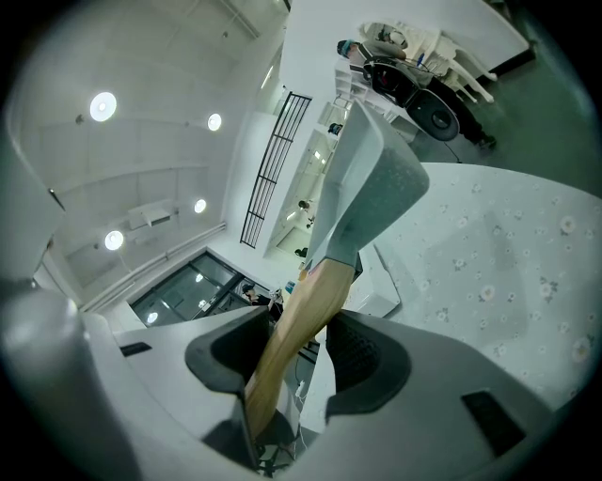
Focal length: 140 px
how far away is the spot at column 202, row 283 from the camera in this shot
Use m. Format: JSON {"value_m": 4.45}
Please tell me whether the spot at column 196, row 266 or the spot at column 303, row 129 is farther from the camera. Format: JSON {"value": "spot at column 196, row 266"}
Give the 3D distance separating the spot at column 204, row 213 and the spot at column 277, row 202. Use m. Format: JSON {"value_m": 3.47}
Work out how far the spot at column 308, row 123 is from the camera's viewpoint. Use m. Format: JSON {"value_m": 3.65}
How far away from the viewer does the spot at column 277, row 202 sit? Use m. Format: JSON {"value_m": 5.07}
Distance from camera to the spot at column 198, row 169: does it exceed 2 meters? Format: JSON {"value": true}
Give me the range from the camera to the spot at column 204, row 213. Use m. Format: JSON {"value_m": 5.61}
